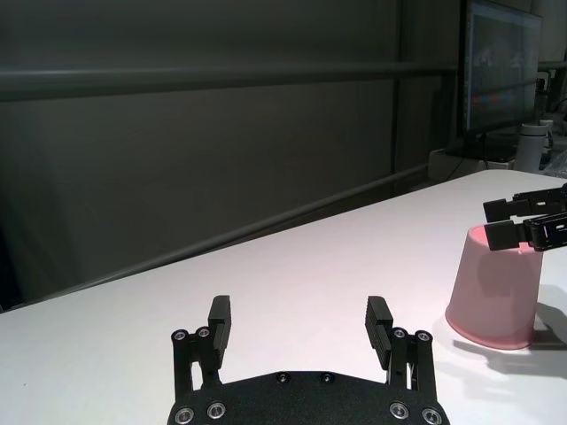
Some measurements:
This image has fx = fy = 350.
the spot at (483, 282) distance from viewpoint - 26.2cm
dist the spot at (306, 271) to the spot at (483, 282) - 18.4cm
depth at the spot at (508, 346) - 26.7cm
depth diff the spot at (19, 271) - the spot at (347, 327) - 41.4cm
